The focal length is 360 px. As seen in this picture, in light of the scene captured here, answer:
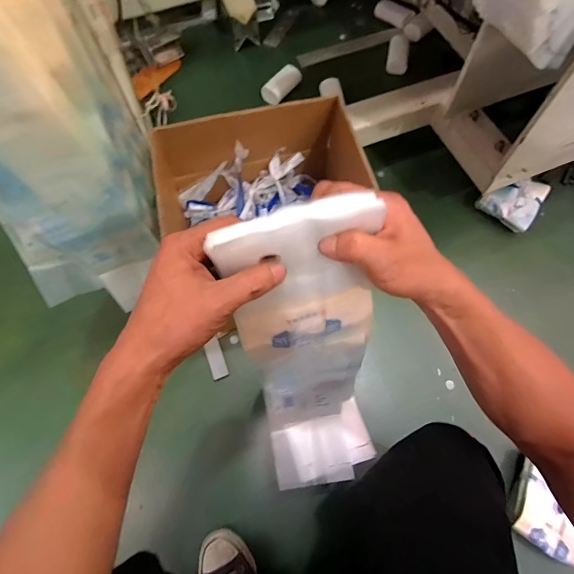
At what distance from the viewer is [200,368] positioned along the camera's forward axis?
0.83 metres

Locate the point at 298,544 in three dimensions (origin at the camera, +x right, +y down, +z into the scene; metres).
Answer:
(0.023, 0.520, 0.738)

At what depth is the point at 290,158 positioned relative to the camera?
2.478 feet

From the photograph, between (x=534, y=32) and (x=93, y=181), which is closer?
(x=93, y=181)

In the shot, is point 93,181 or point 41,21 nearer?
point 41,21

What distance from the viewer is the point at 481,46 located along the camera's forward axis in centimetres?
70.6

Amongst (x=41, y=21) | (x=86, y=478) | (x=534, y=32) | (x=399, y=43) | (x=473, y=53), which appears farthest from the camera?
(x=399, y=43)

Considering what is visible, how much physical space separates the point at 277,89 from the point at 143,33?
506mm

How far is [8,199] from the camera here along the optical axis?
0.42 meters

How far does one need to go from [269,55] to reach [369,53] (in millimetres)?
337

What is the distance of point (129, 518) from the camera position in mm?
736

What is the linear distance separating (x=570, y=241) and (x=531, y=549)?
0.77 metres

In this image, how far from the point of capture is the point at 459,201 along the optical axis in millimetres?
1046

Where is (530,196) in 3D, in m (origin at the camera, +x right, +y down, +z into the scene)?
(0.655, -0.243, 0.980)

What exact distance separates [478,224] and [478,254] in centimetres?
10.8

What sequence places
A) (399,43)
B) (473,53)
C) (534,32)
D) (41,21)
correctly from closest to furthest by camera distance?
(41,21), (534,32), (473,53), (399,43)

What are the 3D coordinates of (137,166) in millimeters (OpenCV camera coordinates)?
(-235, -190, 572)

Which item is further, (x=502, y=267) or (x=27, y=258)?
(x=502, y=267)

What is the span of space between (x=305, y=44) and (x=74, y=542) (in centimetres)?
151.3

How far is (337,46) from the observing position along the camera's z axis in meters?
1.25

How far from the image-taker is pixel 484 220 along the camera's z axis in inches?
41.14

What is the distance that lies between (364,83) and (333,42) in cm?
21.4

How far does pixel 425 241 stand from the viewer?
0.941 feet
